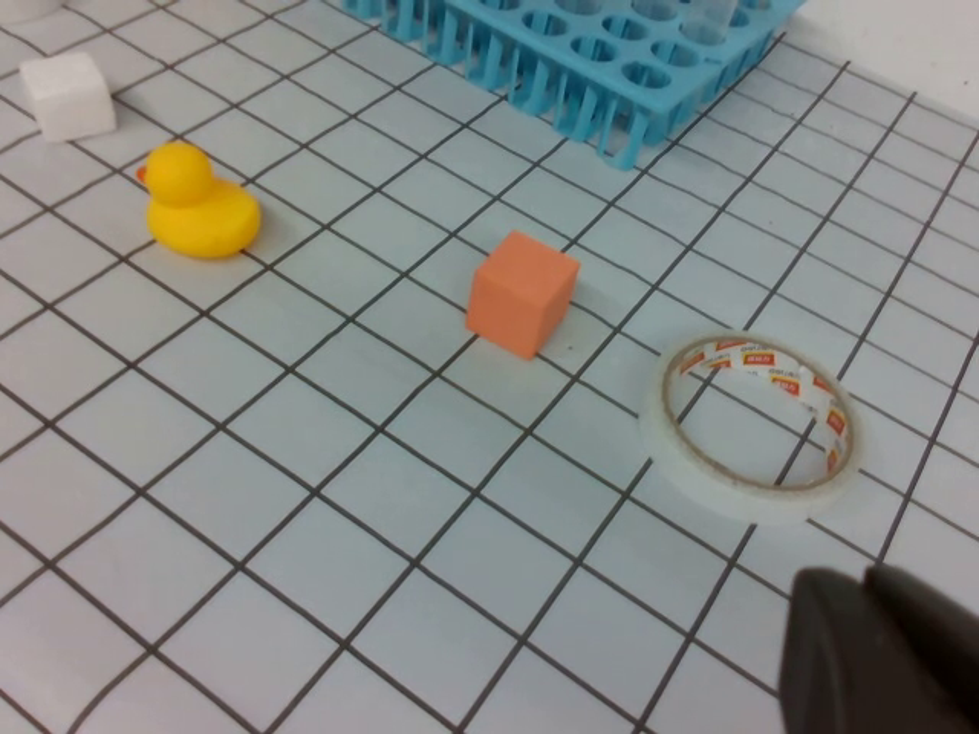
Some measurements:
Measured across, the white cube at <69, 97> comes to 3.6cm.
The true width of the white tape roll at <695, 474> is 9.1cm.
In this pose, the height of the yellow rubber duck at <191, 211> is 4.6cm.
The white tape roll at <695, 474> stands 1.9cm high.
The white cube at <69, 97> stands 2.3cm high.
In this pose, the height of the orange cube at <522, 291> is 3.9cm.
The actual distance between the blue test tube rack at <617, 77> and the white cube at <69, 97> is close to 27.8cm.
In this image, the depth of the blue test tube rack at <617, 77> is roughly 49.2cm.
